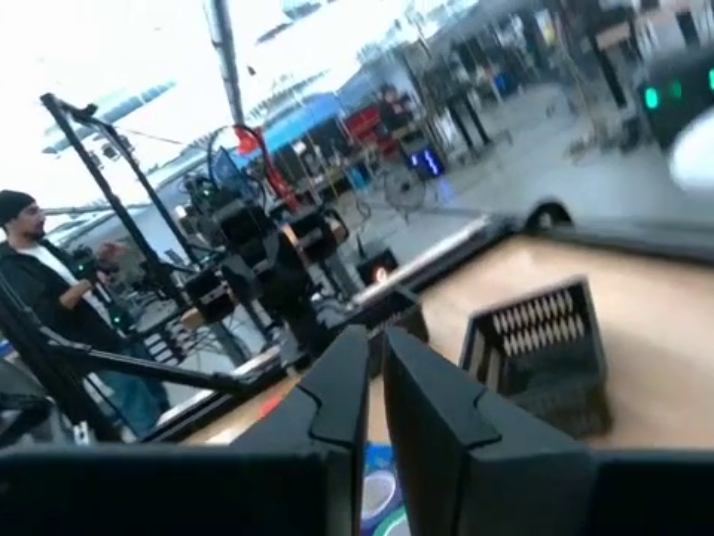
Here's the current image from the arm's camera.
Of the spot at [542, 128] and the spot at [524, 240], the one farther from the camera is the spot at [542, 128].
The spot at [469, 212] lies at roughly 4.1 meters from the camera.
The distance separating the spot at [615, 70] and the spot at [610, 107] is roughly 0.3 meters.
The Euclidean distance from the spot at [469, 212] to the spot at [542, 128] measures 1.1 meters.
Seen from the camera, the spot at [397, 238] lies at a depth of 4.1 meters.
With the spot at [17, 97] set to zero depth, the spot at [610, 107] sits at 0.6 meters.
